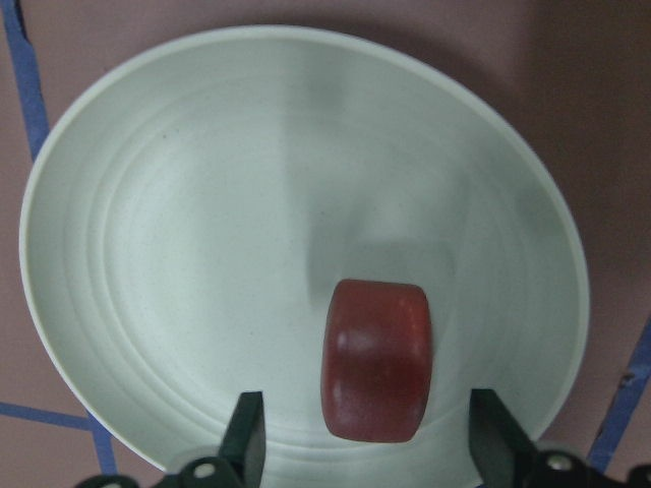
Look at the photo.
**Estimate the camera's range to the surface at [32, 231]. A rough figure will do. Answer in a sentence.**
It's 17 cm away.

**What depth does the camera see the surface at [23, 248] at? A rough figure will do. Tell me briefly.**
Close to 17 cm.

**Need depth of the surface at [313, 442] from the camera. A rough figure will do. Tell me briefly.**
22 cm from the camera.

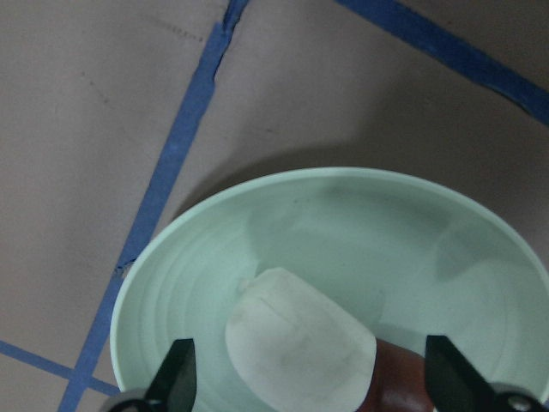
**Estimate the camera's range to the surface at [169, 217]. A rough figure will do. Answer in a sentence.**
It's 18 cm away.

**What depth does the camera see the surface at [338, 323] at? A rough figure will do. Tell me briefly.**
Close to 16 cm.

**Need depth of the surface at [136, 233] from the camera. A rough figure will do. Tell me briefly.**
18 cm from the camera.

